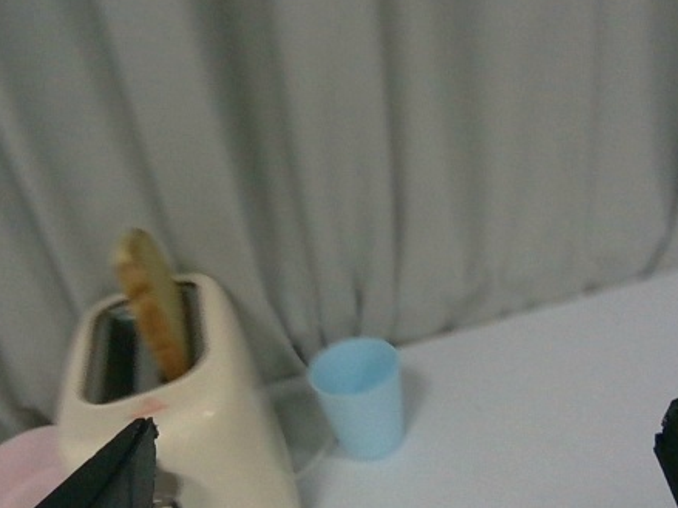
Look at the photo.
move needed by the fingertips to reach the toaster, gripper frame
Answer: left 7.7 centimeters, then down 25.5 centimeters, then forward 20.0 centimeters
